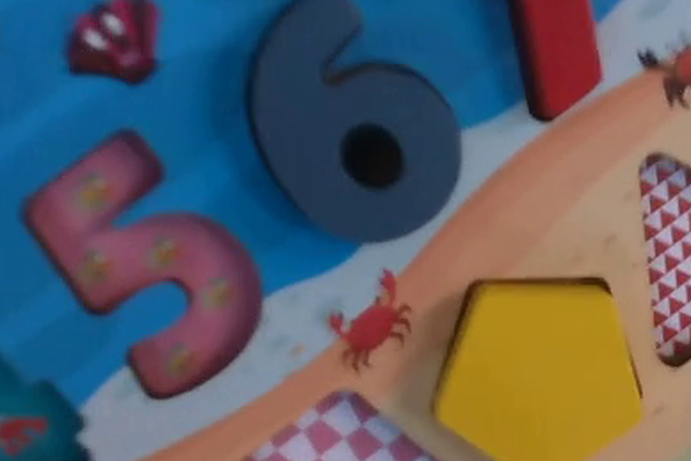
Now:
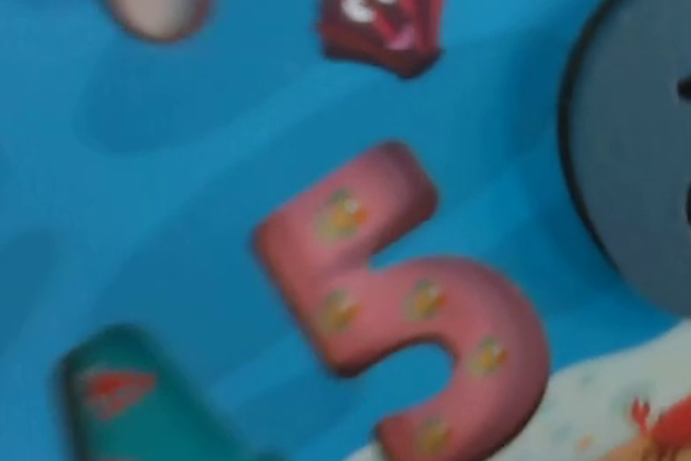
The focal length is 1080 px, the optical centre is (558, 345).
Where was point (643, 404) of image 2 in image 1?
[338, 315]
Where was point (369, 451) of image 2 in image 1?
[124, 373]
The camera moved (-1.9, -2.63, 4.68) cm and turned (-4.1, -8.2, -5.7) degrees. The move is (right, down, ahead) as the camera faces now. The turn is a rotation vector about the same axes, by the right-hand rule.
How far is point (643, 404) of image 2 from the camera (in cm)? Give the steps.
In image 1: (338, 315)
Lens distortion: small
Without the rotation = (338, 315) rotated by (4.1, 8.2, 5.7) degrees = (502, 225)
Disparity in y = 225 − 404 = -179 px
Pixels from centre = 225 − 345 = -120 px
Depth = (focal length × move down − pixels from centre × move ahead) ÷ disparity = (1080 × (-2.63) − (-120) × 4.68) ÷ (-179) = (-2840.4 − (-561.6)) ÷ (-179) = -2278.8 ÷ (-179) = 12.7 cm
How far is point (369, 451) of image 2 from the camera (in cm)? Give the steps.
In image 1: (124, 373)
Lens distortion: small
Without the rotation = (124, 373) rotated by (4.1, 8.2, 5.7) degrees = (297, 262)
Disparity in y = 262 − 451 = -189 px
Pixels from centre = 262 − 345 = -83 px
Depth = (focal length × move down − pixels from centre × move ahead) ÷ disparity = (1080 × (-2.63) − (-83) × 4.68) ÷ (-189) = (-2840.4 − (-388.44)) ÷ (-189) = -2451.96 ÷ (-189) = 13.0 cm
